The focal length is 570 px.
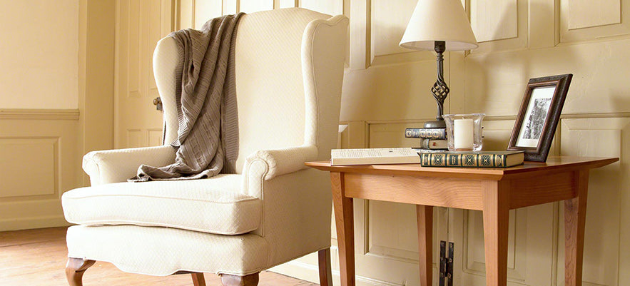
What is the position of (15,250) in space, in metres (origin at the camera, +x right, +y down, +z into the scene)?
(-1.56, 0.56, 2.95)

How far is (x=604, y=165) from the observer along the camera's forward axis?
1.51 metres

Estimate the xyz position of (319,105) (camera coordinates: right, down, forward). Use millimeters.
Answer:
(14, -120, 1806)

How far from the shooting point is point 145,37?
3.54 meters

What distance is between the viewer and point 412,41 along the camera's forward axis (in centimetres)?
164

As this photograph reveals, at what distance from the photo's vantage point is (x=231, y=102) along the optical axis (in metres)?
2.15

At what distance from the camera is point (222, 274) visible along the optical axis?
1423mm

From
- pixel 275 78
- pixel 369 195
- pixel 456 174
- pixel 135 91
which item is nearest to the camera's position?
pixel 456 174

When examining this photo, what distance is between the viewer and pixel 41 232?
3.49 m

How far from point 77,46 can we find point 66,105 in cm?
41

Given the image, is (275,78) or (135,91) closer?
(275,78)

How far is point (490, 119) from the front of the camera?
1.79 metres

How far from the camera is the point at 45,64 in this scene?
3.71m

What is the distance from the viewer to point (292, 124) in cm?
197

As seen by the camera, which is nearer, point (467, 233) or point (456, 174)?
point (456, 174)

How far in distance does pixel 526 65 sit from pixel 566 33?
141mm

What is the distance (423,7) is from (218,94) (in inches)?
34.2

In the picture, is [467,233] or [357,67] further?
[357,67]

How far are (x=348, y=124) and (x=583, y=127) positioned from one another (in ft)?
2.92

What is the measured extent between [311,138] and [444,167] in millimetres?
633

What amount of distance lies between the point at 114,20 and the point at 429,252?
2971mm

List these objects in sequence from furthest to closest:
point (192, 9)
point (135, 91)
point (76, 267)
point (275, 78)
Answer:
point (135, 91), point (192, 9), point (275, 78), point (76, 267)

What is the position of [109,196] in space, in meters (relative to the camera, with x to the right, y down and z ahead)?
(-0.58, 0.15, 1.59)
